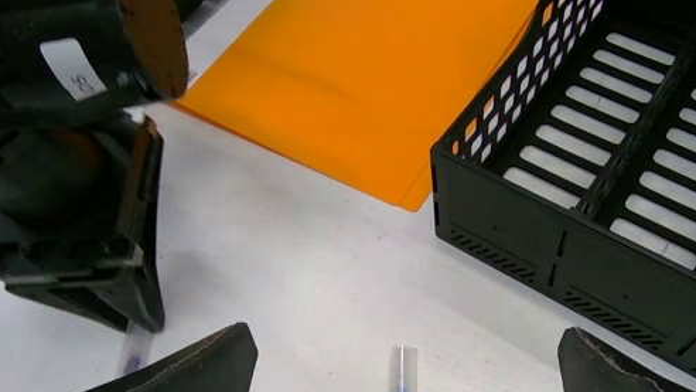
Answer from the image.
Prompt: If pixel rows were numbered from the bottom of the photo upward, which of the orange folder at column 354, row 71 or the blue pen at column 402, row 355 would sit on a higher-numbered row?
Response: the orange folder

Prompt: A caption banner slides in from one edge of the photo. From which edge, bottom or top, must it come to cover the blue pen at column 402, row 355 before the orange folder at column 354, row 71?
Response: bottom

